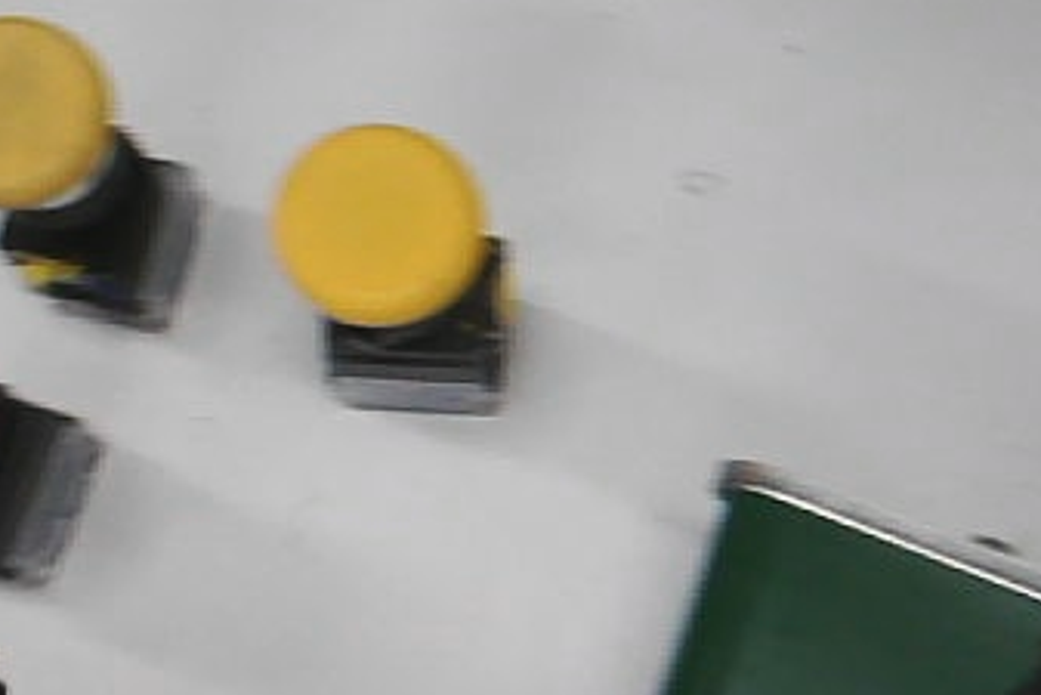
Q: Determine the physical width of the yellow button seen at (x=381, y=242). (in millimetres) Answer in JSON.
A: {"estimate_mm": 37}
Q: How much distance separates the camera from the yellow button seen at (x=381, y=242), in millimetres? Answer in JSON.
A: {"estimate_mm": 265}
